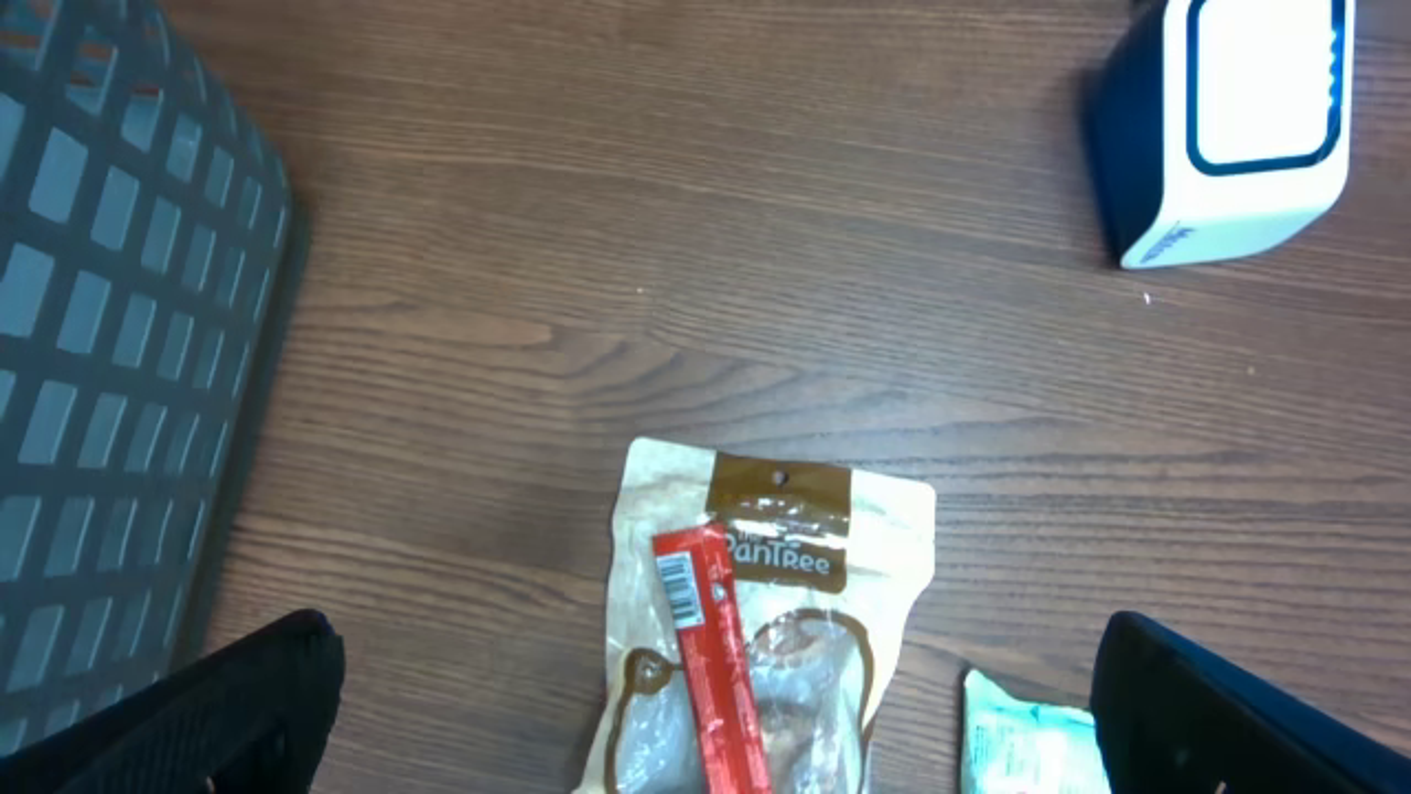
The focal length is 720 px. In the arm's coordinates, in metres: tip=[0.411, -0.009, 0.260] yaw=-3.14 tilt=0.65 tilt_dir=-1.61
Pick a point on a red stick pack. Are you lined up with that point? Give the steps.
Red stick pack: pixel (693, 552)
Going straight down, the gripper lands at: (690, 575)
Gap right in the picture ≈ 0.001 m
Gap up in the picture ≈ 0.010 m
Picture right, in the arm's axes = (cos(yaw), sin(yaw)) = (cos(-3.14), sin(-3.14)) = (-1.000, -0.002)
Picture up, in the arm's axes = (-sin(yaw), cos(yaw)) = (0.002, -1.000)
Move = gap right * picture right + gap up * picture up = 0.001 * (-1.000, -0.002) + 0.010 * (0.002, -1.000) = (-0.001, -0.010) m
Goal = tip + move = (0.411, -0.009) + (-0.001, -0.010) = (0.410, -0.019) m
Distance to move = sqrt((-0.001)^2 + (-0.010)^2) = 0.010 m
Lined up (within 0.02 m)? 0.010 < 0.02, so yes
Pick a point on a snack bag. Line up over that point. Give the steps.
Snack bag: pixel (830, 528)
Going straight down, the gripper lands at: (690, 575)
Gap right in the picture ≈ 0.066 m
Gap up in the picture ≈ 0.022 m
Picture right, in the arm's axes = (cos(yaw), sin(yaw)) = (cos(-3.14), sin(-3.14)) = (-1.000, -0.002)
Picture up, in the arm's axes = (-sin(yaw), cos(yaw)) = (0.002, -1.000)
Move = gap right * picture right + gap up * picture up = 0.066 * (-1.000, -0.002) + 0.022 * (0.002, -1.000) = (-0.066, -0.022) m
Goal = tip + move = (0.411, -0.009) + (-0.066, -0.022) = (0.345, -0.031) m
Distance to move = sqrt((-0.066)^2 + (-0.022)^2) = 0.070 m
Lined up already (within 0.02 m)? 0.070 >= 0.02, so no
